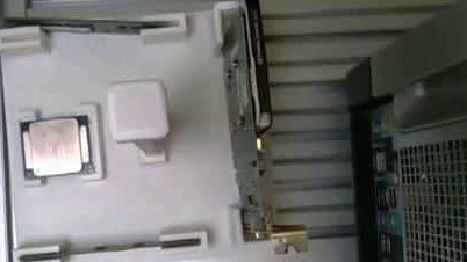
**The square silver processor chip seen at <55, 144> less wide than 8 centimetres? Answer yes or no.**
yes

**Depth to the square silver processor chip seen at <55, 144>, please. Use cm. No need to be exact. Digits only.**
35

